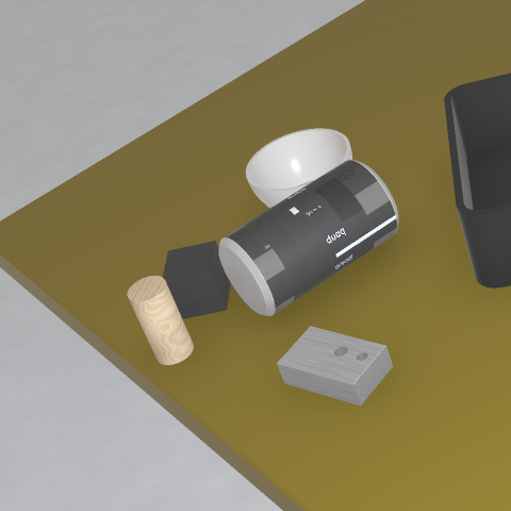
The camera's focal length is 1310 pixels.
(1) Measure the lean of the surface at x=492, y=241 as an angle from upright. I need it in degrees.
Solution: about 0 deg
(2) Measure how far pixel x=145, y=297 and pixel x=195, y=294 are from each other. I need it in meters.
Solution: about 0.064 m
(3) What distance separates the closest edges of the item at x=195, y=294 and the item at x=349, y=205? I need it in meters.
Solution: about 0.006 m
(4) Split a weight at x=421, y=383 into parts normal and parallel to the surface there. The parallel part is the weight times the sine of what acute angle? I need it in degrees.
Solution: about 0 deg
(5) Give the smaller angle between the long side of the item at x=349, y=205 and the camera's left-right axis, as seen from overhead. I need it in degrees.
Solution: about 33 deg
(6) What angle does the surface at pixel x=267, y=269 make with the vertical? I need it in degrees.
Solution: about 30 deg
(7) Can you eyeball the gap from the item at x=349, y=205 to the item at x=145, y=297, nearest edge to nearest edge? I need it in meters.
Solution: about 0.048 m
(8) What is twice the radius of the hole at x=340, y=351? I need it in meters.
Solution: about 0.009 m
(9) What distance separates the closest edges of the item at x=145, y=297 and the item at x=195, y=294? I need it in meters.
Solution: about 0.023 m
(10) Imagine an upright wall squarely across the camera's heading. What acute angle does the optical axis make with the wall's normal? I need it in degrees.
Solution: about 33 deg
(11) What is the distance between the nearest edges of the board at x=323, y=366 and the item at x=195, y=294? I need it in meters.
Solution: about 0.095 m
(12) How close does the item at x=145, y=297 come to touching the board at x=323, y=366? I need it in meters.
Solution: about 0.090 m
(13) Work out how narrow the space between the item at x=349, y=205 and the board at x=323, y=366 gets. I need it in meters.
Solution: about 0.037 m
